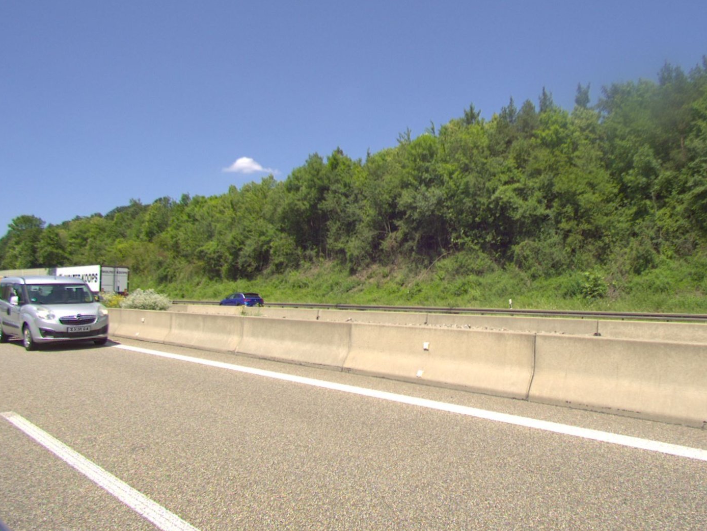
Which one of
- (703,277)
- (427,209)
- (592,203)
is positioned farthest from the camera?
(427,209)

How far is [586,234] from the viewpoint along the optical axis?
3427 centimetres

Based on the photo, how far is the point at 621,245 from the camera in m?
31.7

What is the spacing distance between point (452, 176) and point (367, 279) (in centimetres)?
1237

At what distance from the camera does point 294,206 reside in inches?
2311

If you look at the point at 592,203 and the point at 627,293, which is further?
the point at 592,203

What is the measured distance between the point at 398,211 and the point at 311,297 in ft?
38.0

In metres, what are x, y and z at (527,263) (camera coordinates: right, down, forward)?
(12.59, -0.13, 35.77)

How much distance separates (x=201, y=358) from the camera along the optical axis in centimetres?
1132

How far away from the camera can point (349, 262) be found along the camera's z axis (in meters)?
50.7

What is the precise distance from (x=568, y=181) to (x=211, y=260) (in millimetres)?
46771

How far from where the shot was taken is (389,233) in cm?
5085

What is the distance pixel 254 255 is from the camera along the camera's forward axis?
6113 cm

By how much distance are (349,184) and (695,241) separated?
33.6m

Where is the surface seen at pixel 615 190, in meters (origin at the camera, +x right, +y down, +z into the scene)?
(18.38, -5.15, 34.39)

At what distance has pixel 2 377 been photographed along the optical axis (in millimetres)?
9296

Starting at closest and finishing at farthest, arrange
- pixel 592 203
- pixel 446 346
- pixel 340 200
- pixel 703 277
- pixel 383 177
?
pixel 446 346 → pixel 703 277 → pixel 592 203 → pixel 340 200 → pixel 383 177

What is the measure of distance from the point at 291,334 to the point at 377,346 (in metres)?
2.33

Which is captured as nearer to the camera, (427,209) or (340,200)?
(427,209)

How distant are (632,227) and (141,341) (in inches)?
1195

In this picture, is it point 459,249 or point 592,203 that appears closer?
point 592,203

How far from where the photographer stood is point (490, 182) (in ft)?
134

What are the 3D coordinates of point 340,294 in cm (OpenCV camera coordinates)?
(-124, 263, 4863)
